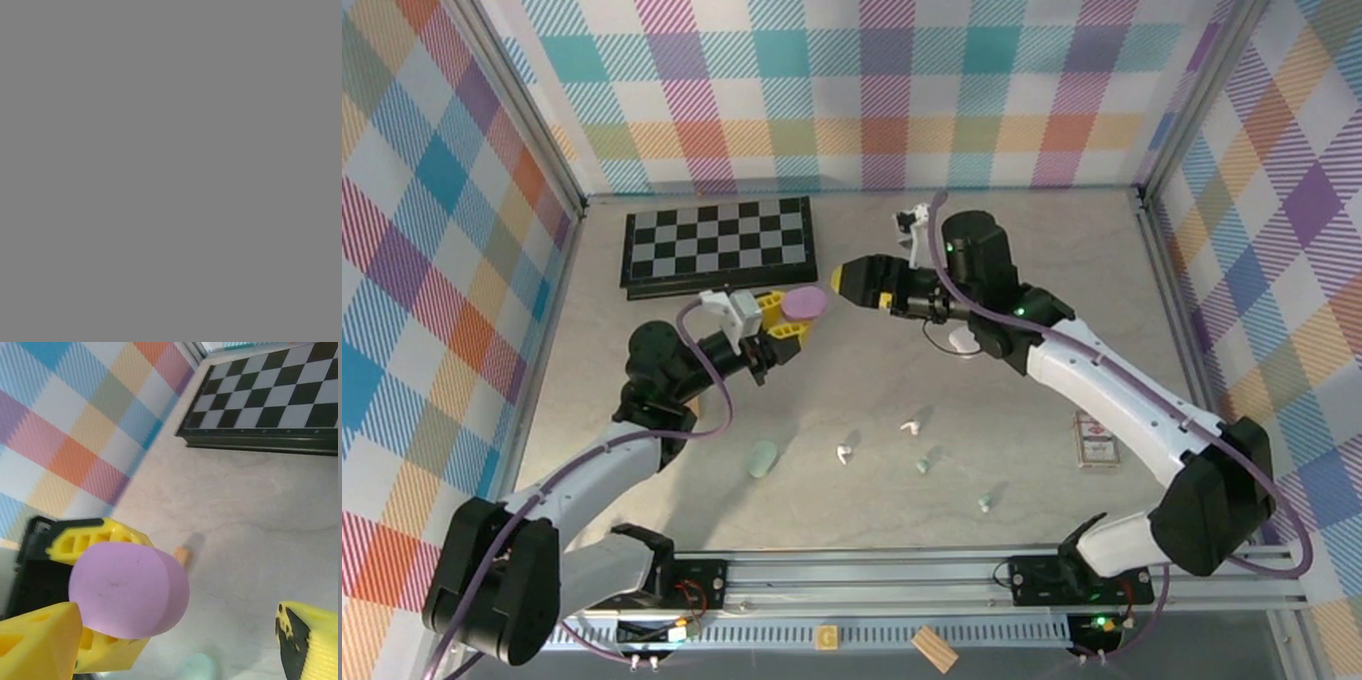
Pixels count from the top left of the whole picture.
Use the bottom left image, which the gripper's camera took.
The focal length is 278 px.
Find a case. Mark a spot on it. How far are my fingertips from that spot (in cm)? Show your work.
Where the fingertips would meet: at (177, 616), depth ≈ 9.3 cm
Case: at (128, 589), depth ≈ 11.6 cm
Forward = object depth − fingertip depth = 11.6 − 9.3 = 2.3 cm
Right of the fingertips ≈ -2.0 cm
Down from the fingertips ≈ -0.3 cm
Straight-line distance = √(forward² + right² + down²) = √(2.3² + (-2.0)² + (-0.3)²) = 3.1 cm
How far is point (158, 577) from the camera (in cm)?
11.4
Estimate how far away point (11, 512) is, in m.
0.580
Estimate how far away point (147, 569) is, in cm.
11.6
